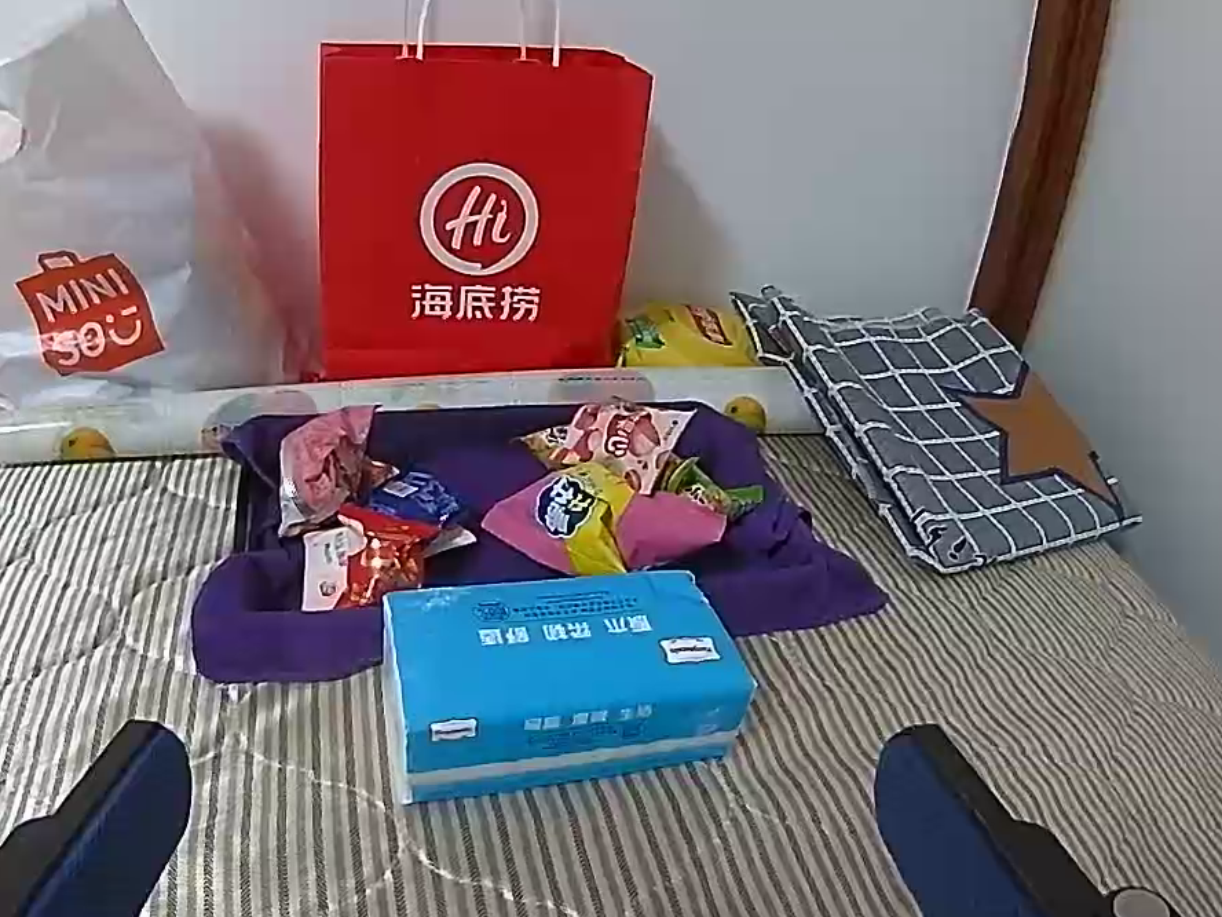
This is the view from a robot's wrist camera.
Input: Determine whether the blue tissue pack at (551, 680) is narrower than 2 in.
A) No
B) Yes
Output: A) No
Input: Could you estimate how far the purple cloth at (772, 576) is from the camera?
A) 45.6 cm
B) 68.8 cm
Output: A) 45.6 cm
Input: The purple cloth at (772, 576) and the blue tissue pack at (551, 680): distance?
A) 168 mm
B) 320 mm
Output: A) 168 mm
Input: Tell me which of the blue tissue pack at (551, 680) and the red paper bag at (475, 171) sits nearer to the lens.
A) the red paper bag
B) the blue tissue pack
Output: B) the blue tissue pack
